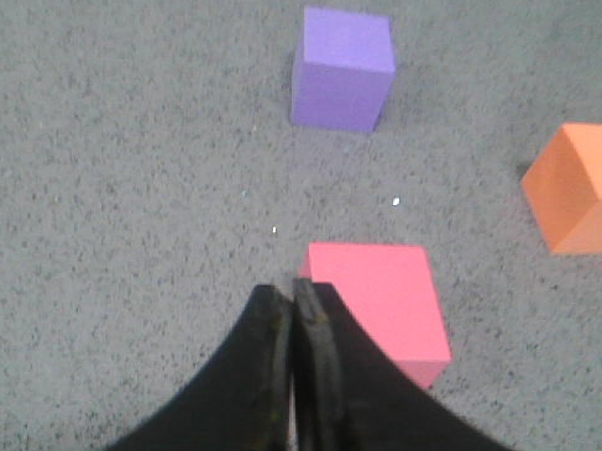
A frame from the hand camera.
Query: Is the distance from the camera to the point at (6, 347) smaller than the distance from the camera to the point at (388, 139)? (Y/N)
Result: Y
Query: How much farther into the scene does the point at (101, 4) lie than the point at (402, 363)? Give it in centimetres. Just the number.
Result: 19.8
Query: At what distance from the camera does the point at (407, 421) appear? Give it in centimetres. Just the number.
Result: 7.2
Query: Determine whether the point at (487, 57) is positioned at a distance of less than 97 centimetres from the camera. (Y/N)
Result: Y
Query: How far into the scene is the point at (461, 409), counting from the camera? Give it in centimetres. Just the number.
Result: 33.2
